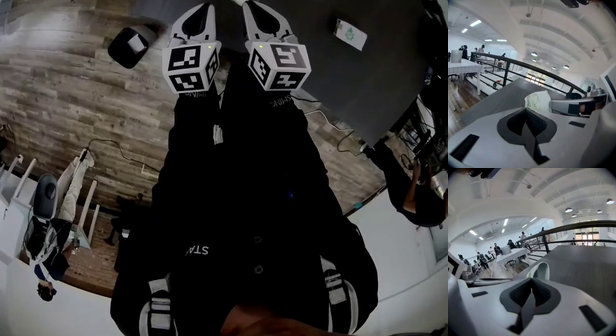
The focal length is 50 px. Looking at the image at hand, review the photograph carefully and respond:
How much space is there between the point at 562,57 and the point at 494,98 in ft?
20.671

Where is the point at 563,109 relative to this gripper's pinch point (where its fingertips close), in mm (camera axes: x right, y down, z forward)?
(83, 9, -8)

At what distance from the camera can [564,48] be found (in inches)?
132.96

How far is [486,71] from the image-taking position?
892mm

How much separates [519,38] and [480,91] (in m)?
4.438

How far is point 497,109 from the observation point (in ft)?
0.607

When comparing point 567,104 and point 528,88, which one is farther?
point 528,88

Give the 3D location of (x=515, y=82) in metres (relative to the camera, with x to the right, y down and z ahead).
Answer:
(-0.184, -0.013, 0.544)

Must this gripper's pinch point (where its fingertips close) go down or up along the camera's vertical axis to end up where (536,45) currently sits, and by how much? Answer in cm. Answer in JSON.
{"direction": "up", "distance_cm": 392.4}

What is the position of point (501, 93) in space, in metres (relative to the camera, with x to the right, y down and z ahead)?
(-0.199, 0.062, 0.293)

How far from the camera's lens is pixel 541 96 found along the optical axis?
0.158m

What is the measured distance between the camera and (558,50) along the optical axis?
151.44 inches

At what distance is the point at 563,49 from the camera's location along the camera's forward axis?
11.536 ft

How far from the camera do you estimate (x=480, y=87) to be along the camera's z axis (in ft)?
3.165

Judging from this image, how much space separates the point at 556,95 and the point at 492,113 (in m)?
0.763

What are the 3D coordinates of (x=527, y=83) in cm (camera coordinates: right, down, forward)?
(-6.1, -0.2, 68.9)

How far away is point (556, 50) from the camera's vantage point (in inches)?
155.33

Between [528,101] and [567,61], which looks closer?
[528,101]

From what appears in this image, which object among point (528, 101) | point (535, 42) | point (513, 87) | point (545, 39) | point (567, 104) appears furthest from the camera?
point (535, 42)

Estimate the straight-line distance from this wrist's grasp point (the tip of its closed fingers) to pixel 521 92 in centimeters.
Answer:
31.1

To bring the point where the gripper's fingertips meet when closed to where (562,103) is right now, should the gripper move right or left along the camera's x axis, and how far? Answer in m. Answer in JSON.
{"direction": "right", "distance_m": 0.080}

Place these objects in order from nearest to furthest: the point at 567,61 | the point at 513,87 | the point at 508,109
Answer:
the point at 508,109 → the point at 513,87 → the point at 567,61

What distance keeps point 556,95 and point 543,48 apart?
5336 mm

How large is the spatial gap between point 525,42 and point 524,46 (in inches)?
23.09

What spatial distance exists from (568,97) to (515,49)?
452.2cm

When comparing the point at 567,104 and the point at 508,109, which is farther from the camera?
the point at 508,109

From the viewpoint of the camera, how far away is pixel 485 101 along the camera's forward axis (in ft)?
0.593
